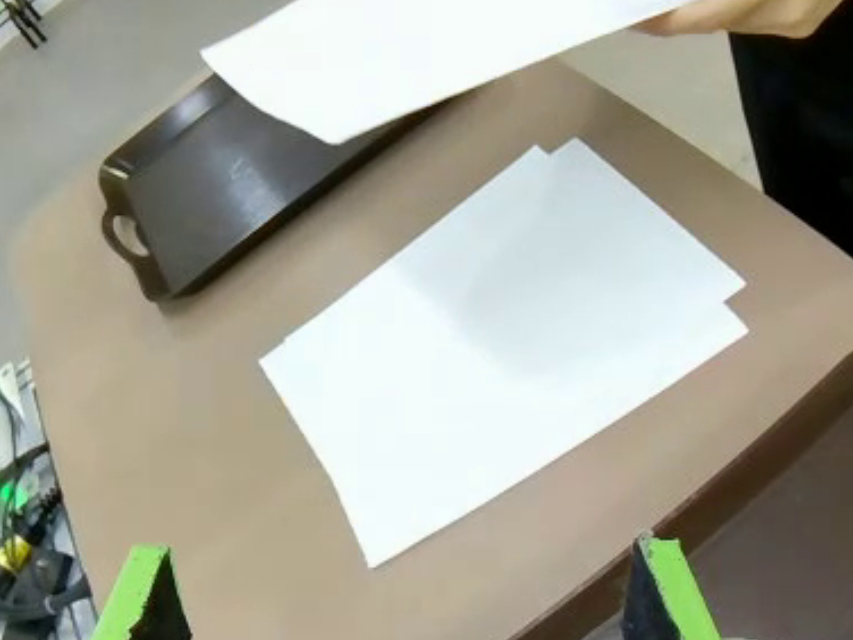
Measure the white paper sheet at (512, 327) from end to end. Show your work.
True size: about 31.2 cm
Opposite edges: (321, 459), (669, 220)
Size in pixels = sqrt((669 - 321)^2 + (459 - 220)^2) = 422 px
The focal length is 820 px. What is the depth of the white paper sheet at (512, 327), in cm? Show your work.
Distance = focal length * true size / size in pixels = 820 * 31.2 / 422 = 60.6 cm
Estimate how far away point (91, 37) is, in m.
3.626
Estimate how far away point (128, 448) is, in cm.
68.0
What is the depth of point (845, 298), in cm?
49.2
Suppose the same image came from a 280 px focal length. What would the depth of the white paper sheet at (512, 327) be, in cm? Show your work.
Distance = focal length * true size / size in pixels = 280 * 31.2 / 422 = 20.7 cm
